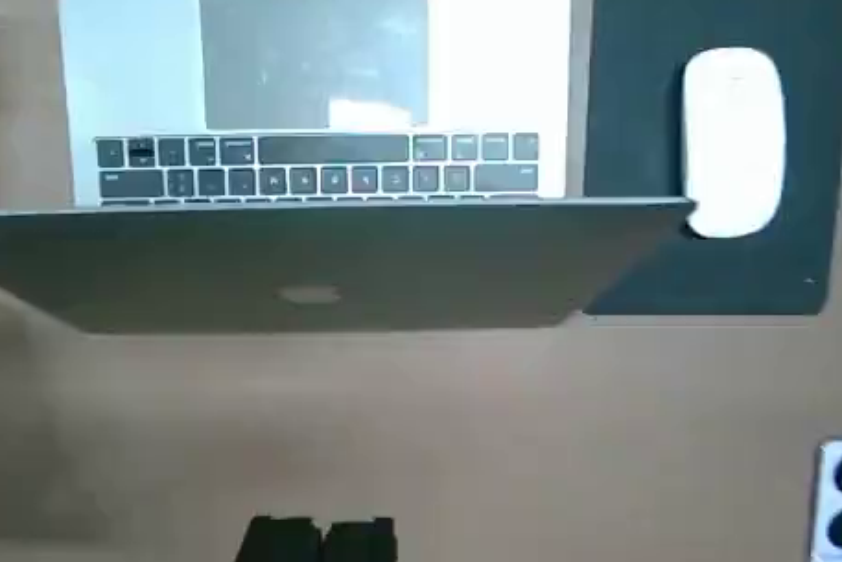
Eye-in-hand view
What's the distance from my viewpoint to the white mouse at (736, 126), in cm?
The camera is 42.0cm from the white mouse at (736, 126).
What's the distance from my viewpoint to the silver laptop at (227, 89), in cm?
The camera is 43.3cm from the silver laptop at (227, 89).
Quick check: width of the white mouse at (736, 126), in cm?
Around 5.8cm across.
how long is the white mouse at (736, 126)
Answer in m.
About 0.111m, I think.
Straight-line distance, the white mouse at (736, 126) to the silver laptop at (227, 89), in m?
They're about 0.305m apart.
